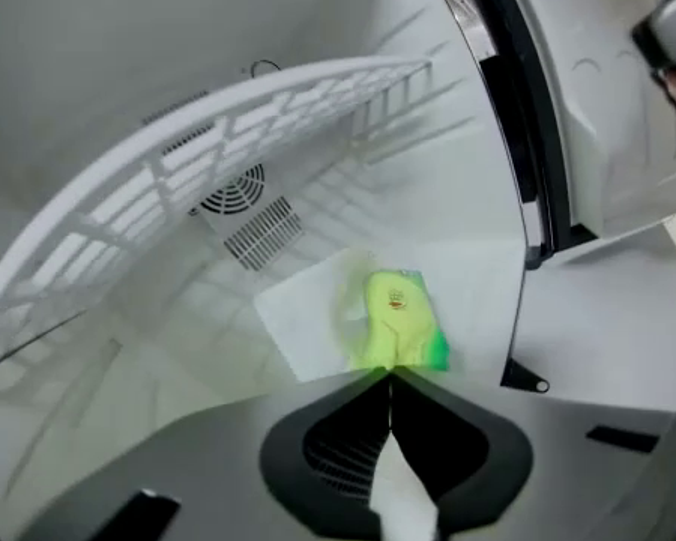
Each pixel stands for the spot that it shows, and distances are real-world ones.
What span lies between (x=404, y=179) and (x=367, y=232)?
3.71 inches

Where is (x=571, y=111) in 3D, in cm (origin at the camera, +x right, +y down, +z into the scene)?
(20.7, -14.5, 10.9)

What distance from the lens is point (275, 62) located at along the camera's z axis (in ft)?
0.745

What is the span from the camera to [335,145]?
0.953ft

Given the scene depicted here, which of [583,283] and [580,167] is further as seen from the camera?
[583,283]

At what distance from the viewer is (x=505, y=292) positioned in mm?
202

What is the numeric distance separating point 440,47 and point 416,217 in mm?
210

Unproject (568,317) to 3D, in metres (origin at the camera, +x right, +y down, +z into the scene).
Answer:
(0.251, 0.060, 0.173)

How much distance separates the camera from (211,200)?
8.04 inches

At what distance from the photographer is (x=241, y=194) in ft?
0.733

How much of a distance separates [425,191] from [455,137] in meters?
0.081

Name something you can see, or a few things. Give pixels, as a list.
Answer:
- yellow-green bottle [398,316]
- white sheet [296,316]
- white wire shelf [187,152]

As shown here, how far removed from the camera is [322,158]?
0.280 m

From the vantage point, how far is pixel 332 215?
0.967ft

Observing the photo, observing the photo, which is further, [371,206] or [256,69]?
[371,206]

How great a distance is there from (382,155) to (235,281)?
22.7 centimetres

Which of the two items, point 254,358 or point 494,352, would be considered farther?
point 254,358

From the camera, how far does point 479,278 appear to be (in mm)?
234
